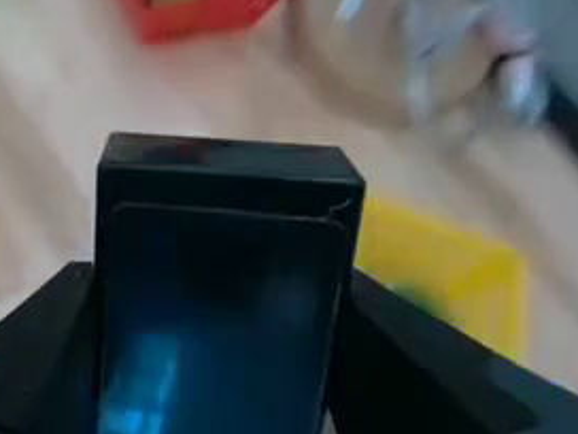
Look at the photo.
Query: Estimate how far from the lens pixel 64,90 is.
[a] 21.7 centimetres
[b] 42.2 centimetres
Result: [b]
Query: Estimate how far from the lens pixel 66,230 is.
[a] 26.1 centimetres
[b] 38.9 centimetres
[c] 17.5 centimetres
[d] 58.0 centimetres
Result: [b]
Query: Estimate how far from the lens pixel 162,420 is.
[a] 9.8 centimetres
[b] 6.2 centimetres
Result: [a]
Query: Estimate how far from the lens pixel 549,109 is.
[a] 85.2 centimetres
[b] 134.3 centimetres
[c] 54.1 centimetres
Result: [c]
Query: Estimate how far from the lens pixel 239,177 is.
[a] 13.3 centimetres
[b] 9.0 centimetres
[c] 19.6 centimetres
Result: [b]
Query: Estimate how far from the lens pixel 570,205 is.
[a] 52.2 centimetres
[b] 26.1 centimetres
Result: [a]
